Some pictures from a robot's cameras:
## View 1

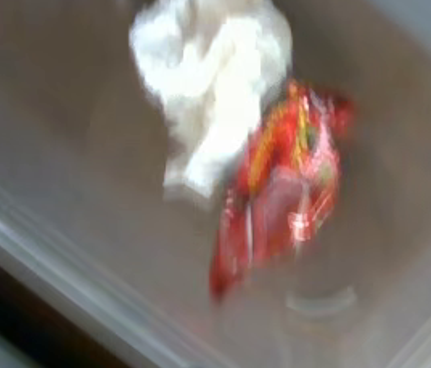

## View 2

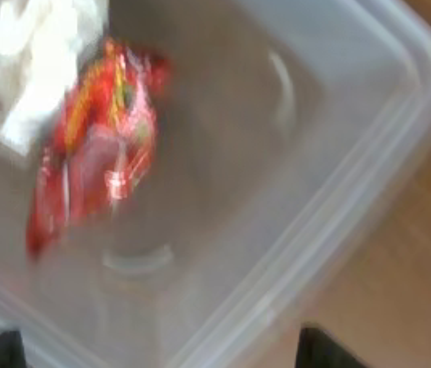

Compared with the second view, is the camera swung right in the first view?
no
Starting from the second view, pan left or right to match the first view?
left
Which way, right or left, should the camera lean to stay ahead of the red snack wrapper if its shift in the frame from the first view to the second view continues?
left
